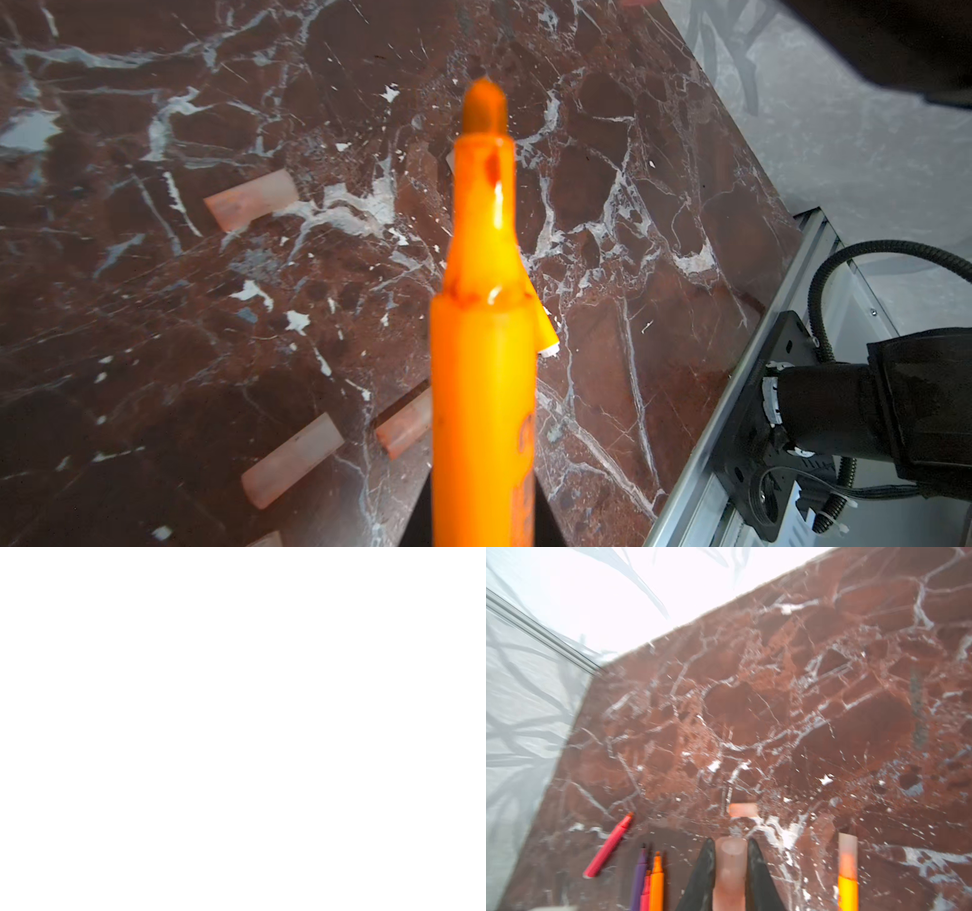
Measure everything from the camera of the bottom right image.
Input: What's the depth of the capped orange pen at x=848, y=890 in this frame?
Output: 18.1 cm.
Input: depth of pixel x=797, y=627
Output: 34.8 cm.
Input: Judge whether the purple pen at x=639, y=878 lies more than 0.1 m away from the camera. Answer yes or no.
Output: Yes.
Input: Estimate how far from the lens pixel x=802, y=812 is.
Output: 23.5 cm.
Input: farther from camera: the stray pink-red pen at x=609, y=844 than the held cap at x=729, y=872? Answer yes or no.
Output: Yes.
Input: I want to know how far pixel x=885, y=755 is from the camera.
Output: 21.9 cm.
